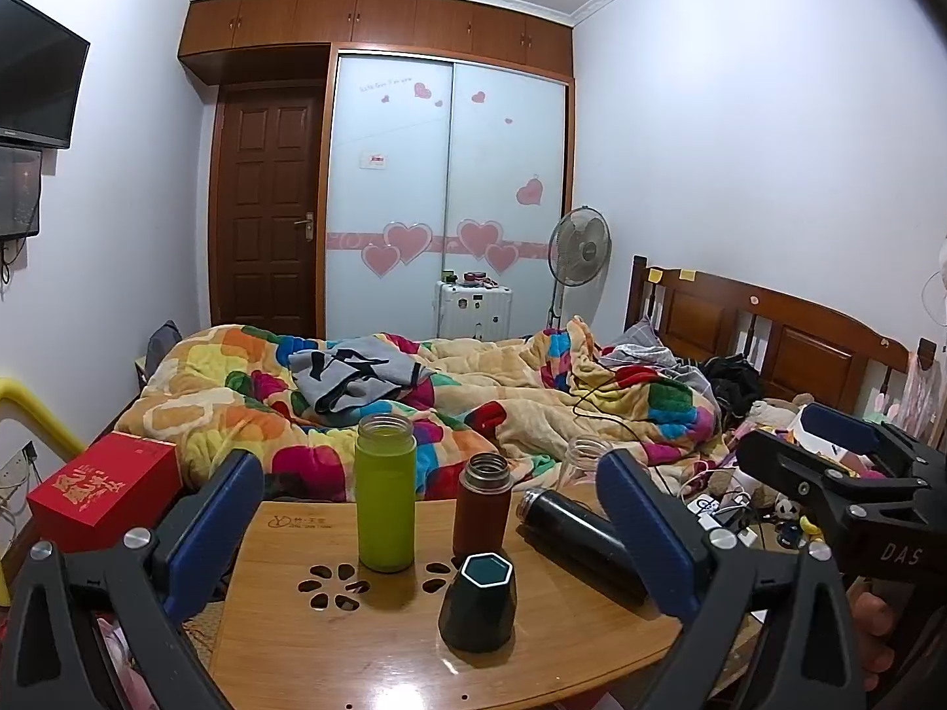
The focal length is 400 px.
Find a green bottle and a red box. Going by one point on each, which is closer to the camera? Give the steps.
Green bottle: at (385, 451), depth ≈ 36.5 cm
Red box: at (123, 483), depth ≈ 44.3 cm
Compare the depths: 36.5 < 44.3
Closer to the camera: green bottle
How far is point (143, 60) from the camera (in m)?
1.309
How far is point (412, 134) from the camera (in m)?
2.193
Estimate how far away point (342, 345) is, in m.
1.144
